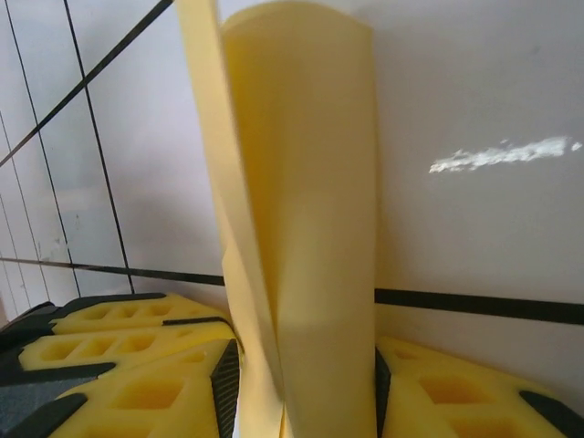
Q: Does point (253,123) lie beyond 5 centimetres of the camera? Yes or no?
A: yes
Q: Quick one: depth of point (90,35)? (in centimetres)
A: approximately 17 centimetres
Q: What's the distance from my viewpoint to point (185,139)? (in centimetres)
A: approximately 13 centimetres
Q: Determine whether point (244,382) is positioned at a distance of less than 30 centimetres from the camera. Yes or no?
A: yes
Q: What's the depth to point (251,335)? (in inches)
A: approximately 4 inches
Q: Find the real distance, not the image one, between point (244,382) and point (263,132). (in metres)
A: approximately 0.08 metres
